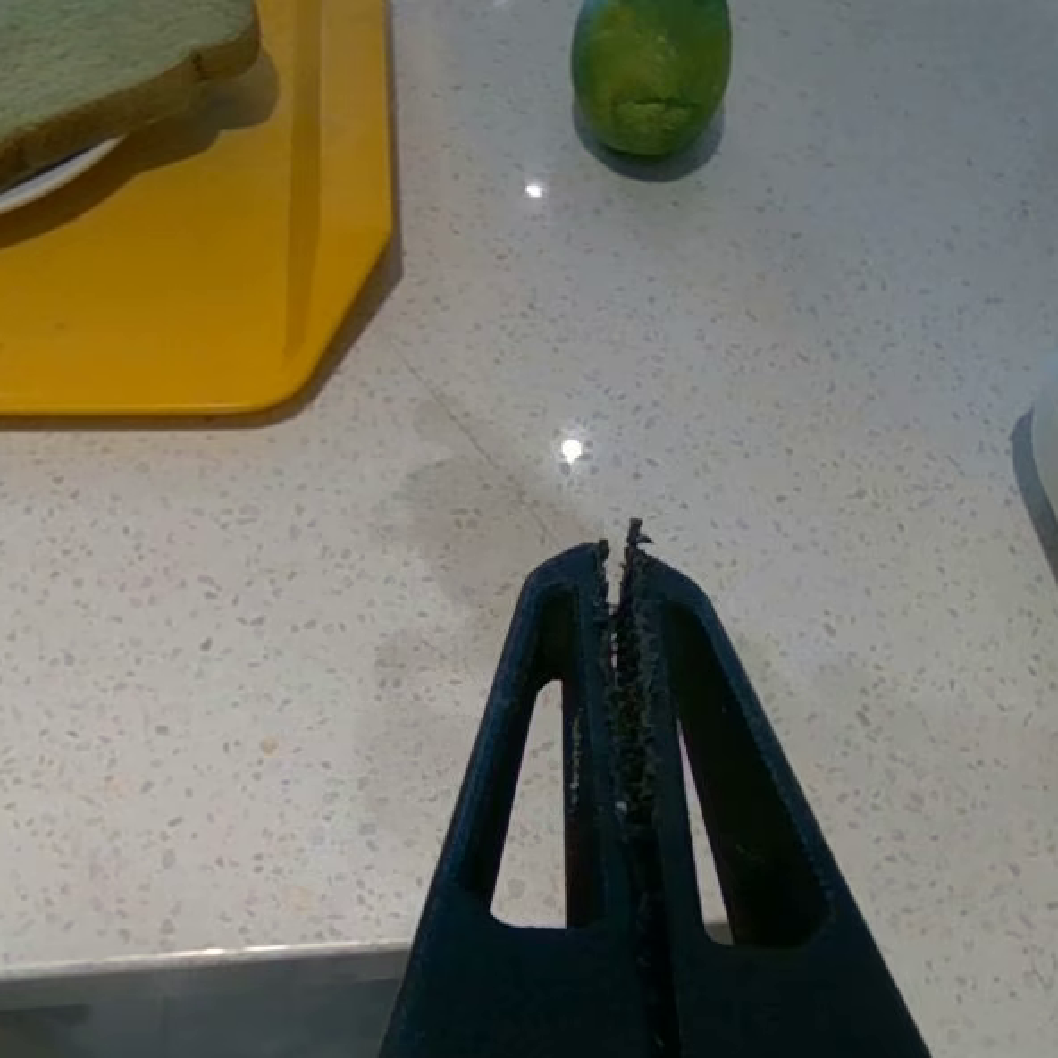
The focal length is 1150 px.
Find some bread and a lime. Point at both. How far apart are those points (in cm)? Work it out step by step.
Bread: pixel (29, 77), depth ~ 40.9 cm
Lime: pixel (647, 83), depth ~ 42.6 cm
Difference in the image plane ~ 22.3 cm
Depth difference = 42.6 - 40.9 = 1.7 cm
Distance = sqrt(difference in the image plane**2 + depth difference**2) = sqrt(22.3**2 + 1.7**2) = 22.4 cm
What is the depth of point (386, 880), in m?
0.317
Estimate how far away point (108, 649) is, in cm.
34.2
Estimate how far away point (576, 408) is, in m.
0.402
